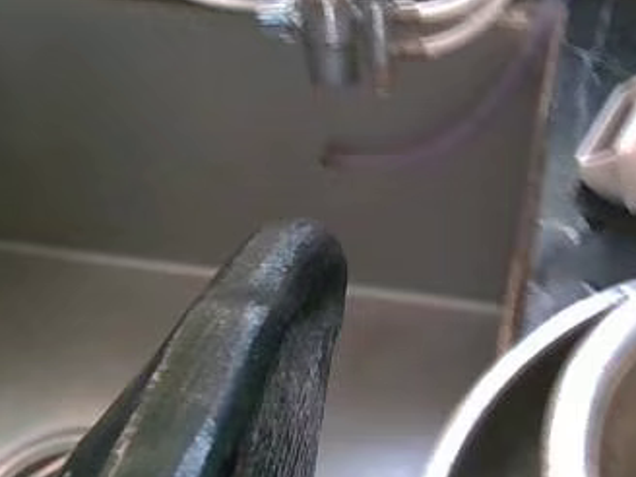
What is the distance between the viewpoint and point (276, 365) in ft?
0.23

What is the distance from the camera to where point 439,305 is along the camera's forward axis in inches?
21.95

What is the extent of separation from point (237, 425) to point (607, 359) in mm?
117

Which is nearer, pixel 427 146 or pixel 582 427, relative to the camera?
pixel 582 427

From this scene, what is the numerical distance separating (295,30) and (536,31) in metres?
0.15

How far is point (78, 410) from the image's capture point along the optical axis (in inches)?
21.24

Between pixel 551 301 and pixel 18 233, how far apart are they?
0.53 metres

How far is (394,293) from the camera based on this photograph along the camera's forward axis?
568 millimetres

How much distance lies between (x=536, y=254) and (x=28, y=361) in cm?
43.9

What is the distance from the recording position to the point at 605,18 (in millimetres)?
376

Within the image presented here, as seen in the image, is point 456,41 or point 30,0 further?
point 30,0

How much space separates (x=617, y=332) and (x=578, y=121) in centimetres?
16.8

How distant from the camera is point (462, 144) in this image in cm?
46.5

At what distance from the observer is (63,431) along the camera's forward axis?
1.728ft

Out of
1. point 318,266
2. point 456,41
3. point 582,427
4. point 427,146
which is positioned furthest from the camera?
point 427,146

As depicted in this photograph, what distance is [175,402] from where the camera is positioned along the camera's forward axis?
6.4cm

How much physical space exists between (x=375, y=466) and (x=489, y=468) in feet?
1.05

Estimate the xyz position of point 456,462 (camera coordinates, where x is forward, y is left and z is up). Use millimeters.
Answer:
(155, -28, -46)

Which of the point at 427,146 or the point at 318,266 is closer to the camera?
the point at 318,266

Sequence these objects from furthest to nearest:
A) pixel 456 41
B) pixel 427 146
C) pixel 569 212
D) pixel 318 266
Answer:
pixel 427 146, pixel 456 41, pixel 569 212, pixel 318 266

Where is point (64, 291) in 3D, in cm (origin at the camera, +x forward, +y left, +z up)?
(62.8, 19.4, -4.1)

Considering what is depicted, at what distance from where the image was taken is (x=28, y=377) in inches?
22.38

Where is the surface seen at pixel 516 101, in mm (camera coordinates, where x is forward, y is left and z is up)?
(434, -115, 80)
